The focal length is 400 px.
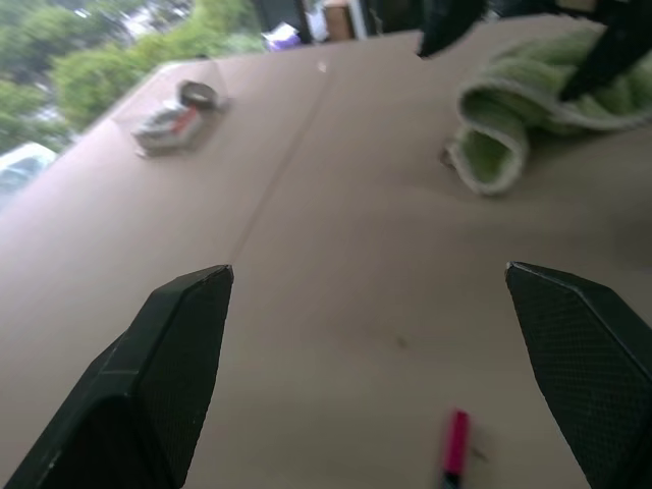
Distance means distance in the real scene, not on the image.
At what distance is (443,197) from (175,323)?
292 mm

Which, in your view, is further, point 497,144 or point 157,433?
point 497,144

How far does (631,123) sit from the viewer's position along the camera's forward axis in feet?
1.065

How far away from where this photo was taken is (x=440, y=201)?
32.5 centimetres

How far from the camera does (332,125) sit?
1.504 ft

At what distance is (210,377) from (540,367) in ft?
0.232

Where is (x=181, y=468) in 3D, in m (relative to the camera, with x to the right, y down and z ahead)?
(-0.025, 0.039, 0.069)

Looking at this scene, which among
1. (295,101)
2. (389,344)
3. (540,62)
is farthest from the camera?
(295,101)

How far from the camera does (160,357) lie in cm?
6.4

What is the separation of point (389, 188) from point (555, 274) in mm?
272

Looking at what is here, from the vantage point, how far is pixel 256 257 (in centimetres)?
33.0

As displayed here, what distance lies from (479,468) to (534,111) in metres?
0.275

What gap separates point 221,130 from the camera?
1.676 ft

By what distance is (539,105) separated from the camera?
319mm

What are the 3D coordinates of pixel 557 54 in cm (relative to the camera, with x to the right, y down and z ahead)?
(19.4, -16.0, 33.1)

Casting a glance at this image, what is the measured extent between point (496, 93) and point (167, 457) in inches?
13.92

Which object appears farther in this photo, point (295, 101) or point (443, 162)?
point (295, 101)

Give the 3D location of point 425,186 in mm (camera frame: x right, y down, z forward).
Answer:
(85, -50, 341)

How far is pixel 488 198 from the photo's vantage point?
31.6 cm

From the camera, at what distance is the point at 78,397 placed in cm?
5.6

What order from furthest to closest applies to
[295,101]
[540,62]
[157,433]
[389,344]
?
1. [295,101]
2. [540,62]
3. [389,344]
4. [157,433]

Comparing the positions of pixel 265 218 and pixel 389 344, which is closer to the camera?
pixel 389 344

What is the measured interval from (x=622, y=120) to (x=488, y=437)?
282mm
